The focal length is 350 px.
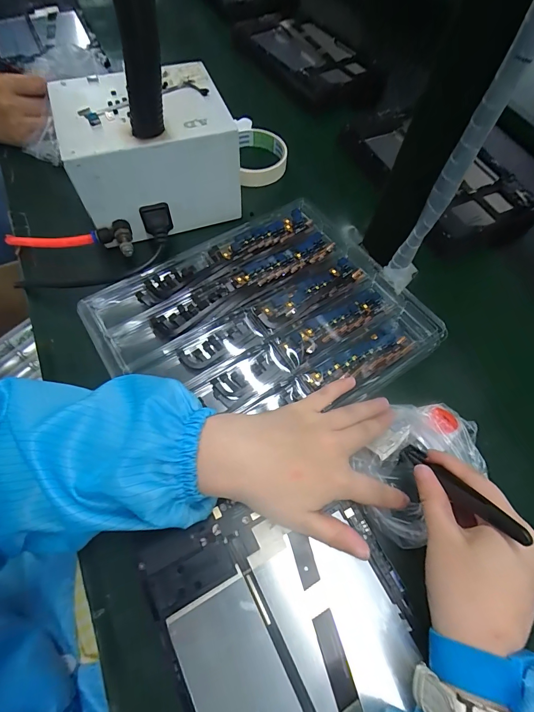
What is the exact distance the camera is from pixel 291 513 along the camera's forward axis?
0.223 m

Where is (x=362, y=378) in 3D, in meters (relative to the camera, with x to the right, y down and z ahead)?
(0.086, 0.020, 0.314)

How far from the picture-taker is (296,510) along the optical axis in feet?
0.733

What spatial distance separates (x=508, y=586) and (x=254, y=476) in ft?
0.490

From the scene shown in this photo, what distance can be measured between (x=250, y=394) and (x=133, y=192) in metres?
0.227

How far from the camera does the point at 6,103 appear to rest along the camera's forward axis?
0.398 m

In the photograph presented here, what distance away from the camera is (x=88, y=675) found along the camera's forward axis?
318 millimetres

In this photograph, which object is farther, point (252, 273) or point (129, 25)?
point (252, 273)

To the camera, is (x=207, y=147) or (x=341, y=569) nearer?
(x=341, y=569)

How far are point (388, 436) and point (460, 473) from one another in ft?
0.213

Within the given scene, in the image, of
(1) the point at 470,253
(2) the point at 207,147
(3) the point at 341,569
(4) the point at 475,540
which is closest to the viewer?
(4) the point at 475,540

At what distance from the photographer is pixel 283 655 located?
0.702 feet

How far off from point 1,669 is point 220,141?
0.457m

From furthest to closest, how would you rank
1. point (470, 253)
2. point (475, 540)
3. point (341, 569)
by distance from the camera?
point (470, 253) → point (341, 569) → point (475, 540)

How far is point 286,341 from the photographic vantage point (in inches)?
12.80

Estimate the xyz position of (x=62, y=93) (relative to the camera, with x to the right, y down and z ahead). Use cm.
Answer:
(-19.7, -25.2, 33.1)

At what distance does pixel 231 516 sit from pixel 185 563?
0.133ft

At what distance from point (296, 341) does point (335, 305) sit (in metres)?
0.056

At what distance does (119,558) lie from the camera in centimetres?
24.9

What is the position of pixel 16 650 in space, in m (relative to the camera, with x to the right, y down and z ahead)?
(-0.190, 0.224, 0.262)

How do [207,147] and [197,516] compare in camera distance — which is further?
[207,147]

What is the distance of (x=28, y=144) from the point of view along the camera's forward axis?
1.411 feet

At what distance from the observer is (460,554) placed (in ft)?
0.679
